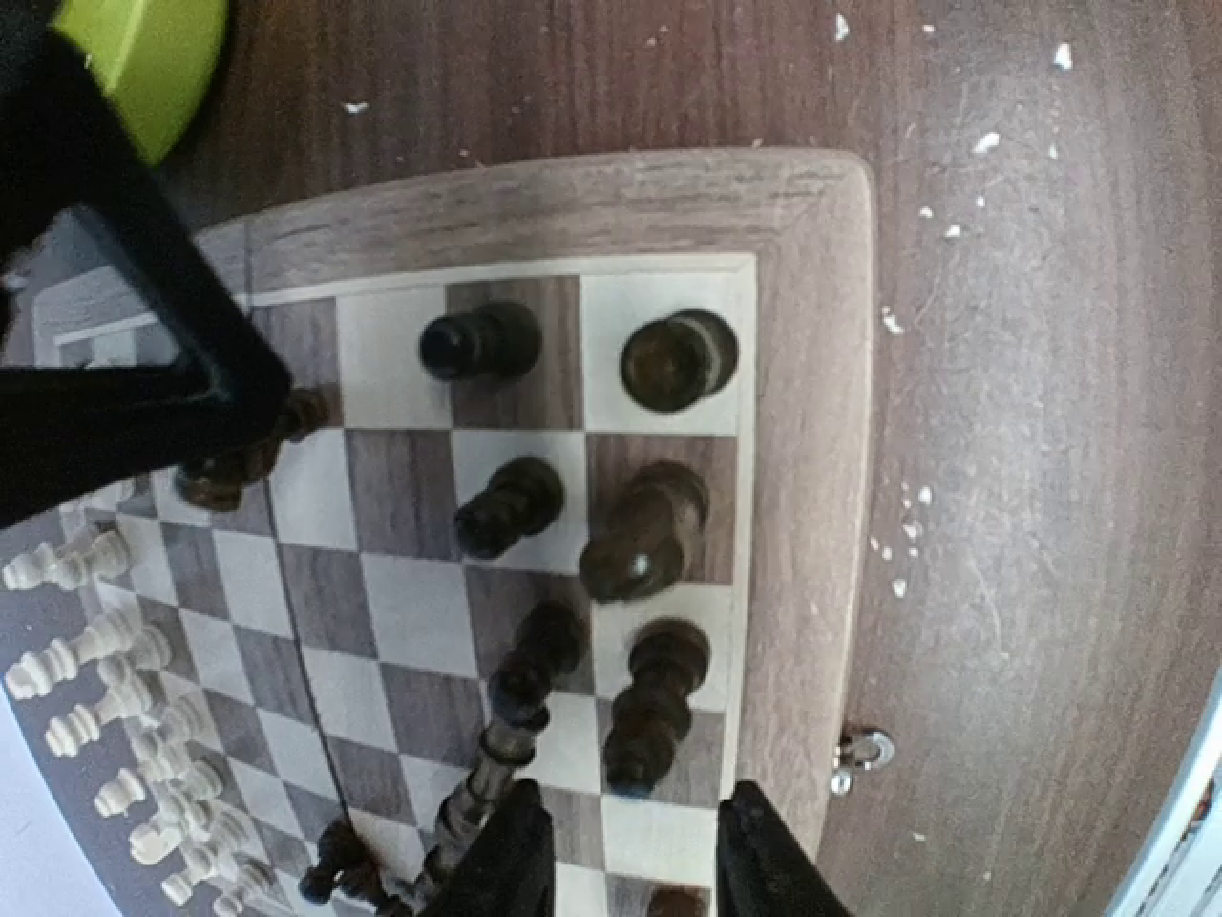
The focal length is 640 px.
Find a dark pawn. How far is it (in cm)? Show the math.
Location: (520, 505)
Edge pixels: (486, 489), (531, 534)
Size in the image = √((531 − 486)² + (534 − 489)²) = 64 px
Real size ≈ 1.2 cm
Distance from the camera = focal length × real size ÷ size in the image = 640 × 1.2 ÷ 64 = 12.0 cm
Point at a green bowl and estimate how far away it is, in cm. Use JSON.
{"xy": [149, 52], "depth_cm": 11.1}
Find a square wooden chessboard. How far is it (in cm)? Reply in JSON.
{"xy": [329, 621], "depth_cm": 15.6}
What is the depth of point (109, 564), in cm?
17.2
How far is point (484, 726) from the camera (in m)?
0.14
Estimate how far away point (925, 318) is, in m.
0.13
